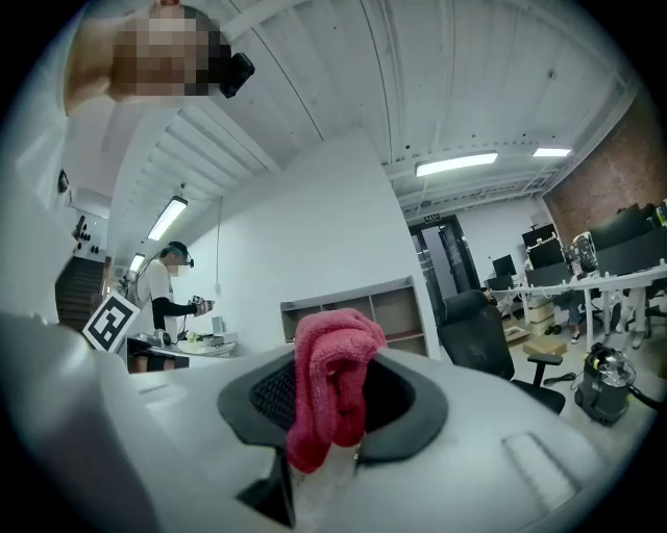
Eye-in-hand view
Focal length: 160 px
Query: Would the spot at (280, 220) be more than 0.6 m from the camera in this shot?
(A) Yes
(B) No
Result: A
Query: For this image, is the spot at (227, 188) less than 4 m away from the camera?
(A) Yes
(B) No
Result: A
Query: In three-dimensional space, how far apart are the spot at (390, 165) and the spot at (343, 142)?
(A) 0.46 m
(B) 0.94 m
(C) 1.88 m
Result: B
